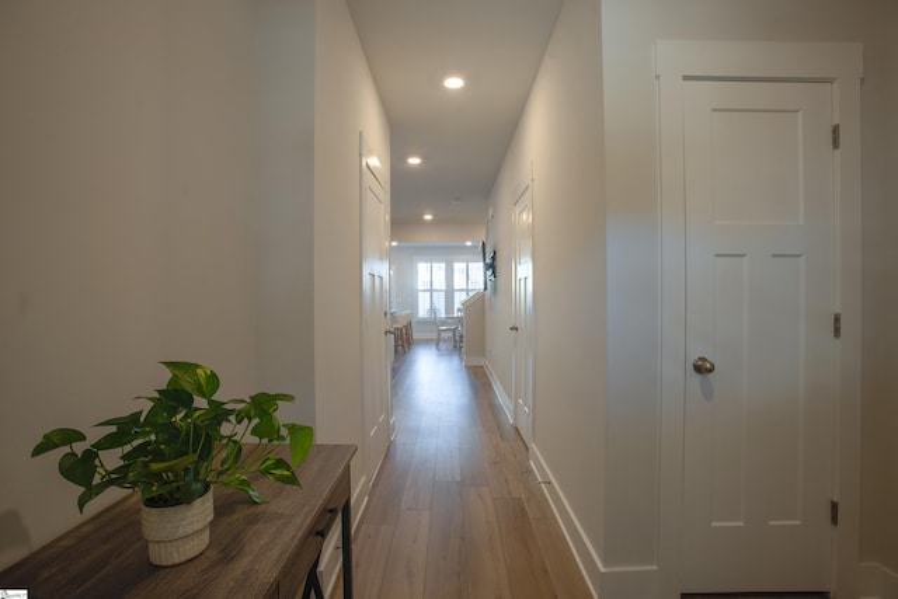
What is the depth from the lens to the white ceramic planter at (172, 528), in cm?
65.7
